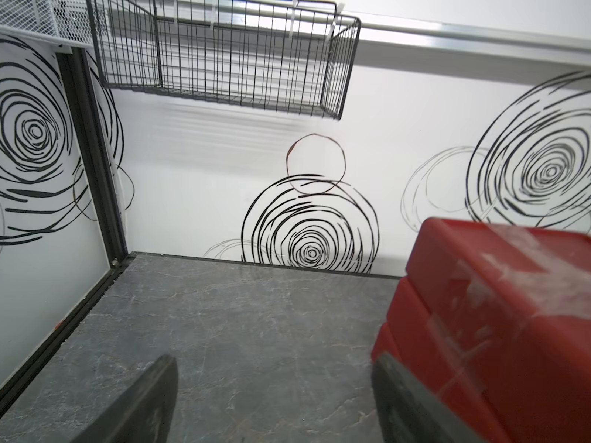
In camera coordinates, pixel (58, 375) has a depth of 29 centimetres.
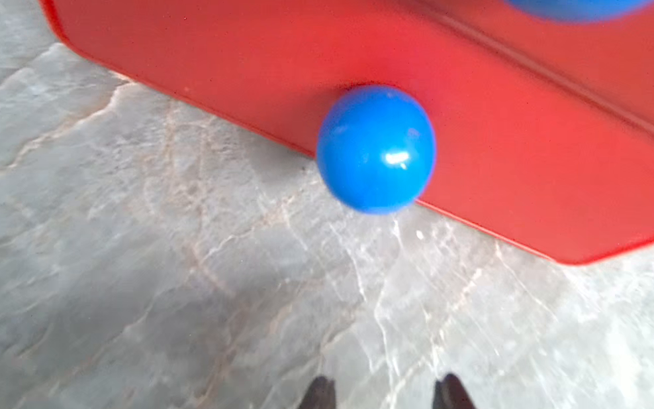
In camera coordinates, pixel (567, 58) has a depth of 8 centimetres.
